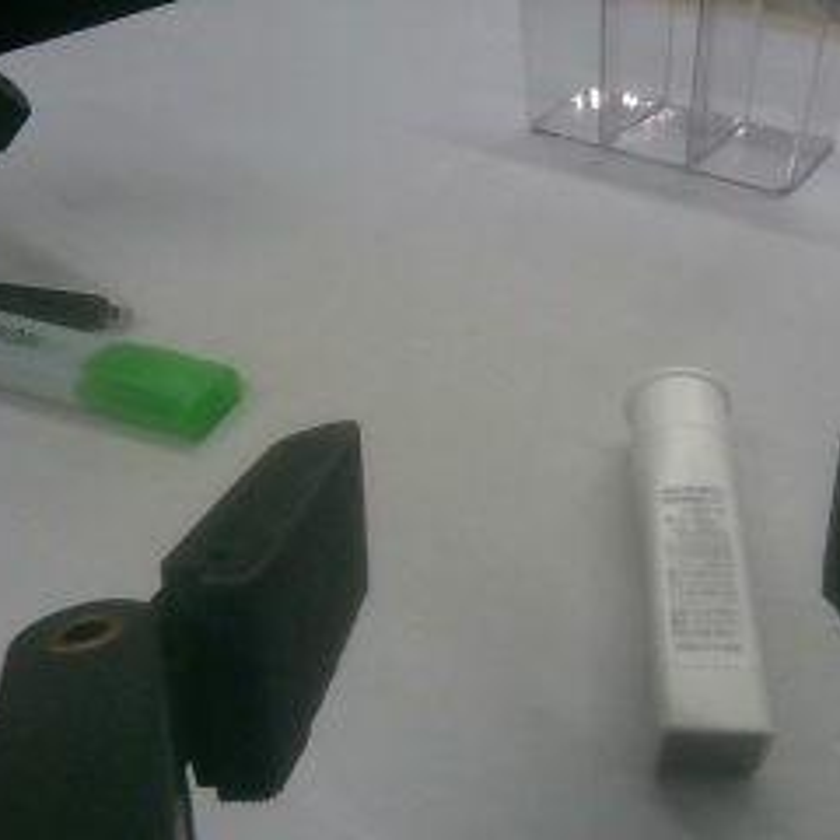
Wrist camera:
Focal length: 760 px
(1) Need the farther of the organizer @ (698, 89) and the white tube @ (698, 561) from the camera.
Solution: The organizer.
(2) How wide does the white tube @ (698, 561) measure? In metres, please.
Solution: Around 0.02 metres.
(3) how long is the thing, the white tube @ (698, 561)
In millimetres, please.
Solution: Around 90 millimetres.
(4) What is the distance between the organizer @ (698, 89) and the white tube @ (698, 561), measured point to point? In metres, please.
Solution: Around 0.21 metres.
